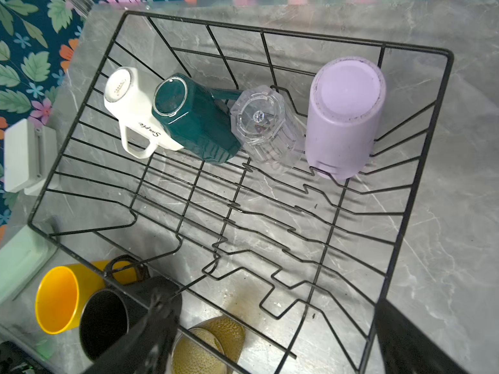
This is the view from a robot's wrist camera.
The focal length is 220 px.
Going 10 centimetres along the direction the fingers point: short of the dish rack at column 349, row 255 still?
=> Yes.
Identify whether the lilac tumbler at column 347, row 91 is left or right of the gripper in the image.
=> Right.
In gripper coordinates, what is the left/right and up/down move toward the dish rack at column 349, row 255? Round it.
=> Right by 11 centimetres / down by 12 centimetres.
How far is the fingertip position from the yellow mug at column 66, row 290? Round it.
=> 40 centimetres.
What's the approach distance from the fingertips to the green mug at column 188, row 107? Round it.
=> 19 centimetres.
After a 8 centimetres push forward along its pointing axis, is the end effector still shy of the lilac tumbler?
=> Yes.
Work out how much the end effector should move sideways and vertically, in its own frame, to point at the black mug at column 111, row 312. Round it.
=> Left by 23 centimetres / down by 20 centimetres.
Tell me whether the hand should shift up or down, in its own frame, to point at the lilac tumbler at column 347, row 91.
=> Up.
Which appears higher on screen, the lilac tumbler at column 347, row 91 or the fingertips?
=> The lilac tumbler at column 347, row 91.
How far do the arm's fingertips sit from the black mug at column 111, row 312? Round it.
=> 33 centimetres.
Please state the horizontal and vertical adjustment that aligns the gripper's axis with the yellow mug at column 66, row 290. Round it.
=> Left by 31 centimetres / down by 19 centimetres.
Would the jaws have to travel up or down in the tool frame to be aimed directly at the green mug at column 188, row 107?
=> Up.
